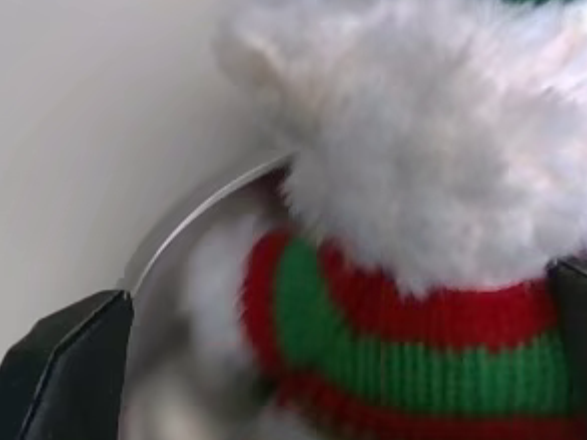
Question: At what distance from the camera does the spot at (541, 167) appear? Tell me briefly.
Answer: The spot at (541, 167) sits about 10.2 cm away.

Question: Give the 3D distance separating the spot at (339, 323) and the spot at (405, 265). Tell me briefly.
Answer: I'd say 1.6 cm.

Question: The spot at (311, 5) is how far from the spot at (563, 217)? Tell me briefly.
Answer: ~4.5 cm

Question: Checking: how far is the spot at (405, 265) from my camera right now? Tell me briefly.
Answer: Somewhere near 11.1 cm.

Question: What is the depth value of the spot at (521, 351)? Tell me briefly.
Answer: Close to 11.0 cm.

